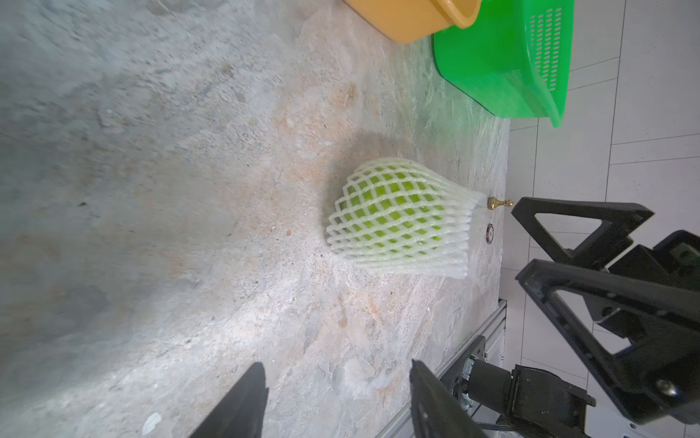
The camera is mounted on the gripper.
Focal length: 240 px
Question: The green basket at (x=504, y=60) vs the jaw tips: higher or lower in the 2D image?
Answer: higher

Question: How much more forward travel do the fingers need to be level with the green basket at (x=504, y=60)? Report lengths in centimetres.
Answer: 21.5 cm

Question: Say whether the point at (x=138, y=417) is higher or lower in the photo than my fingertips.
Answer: lower

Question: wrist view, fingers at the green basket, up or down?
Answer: up

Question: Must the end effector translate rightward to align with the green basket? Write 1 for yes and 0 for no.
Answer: 1

